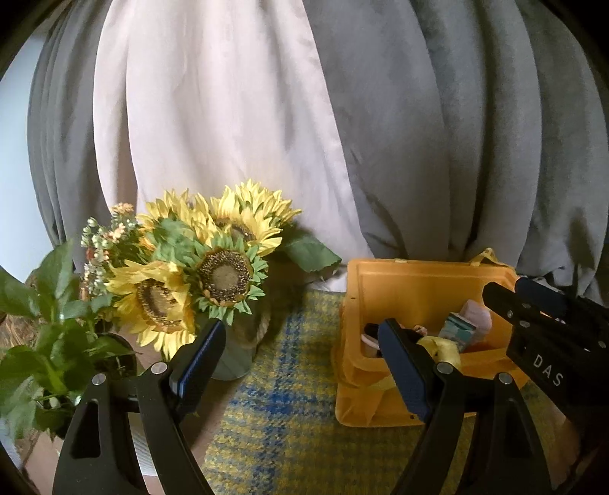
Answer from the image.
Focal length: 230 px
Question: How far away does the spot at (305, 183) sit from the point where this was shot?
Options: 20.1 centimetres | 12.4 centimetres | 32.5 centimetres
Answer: 32.5 centimetres

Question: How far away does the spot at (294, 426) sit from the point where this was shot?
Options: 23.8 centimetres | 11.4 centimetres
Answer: 23.8 centimetres

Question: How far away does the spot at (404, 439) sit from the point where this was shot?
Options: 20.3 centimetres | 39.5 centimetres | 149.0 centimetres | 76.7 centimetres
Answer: 20.3 centimetres

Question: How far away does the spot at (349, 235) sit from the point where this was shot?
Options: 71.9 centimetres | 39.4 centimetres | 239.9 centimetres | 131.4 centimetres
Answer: 39.4 centimetres

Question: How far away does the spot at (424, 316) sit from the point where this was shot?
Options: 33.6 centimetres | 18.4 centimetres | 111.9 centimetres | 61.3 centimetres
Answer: 33.6 centimetres

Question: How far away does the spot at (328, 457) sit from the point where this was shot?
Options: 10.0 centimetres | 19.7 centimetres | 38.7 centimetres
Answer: 19.7 centimetres

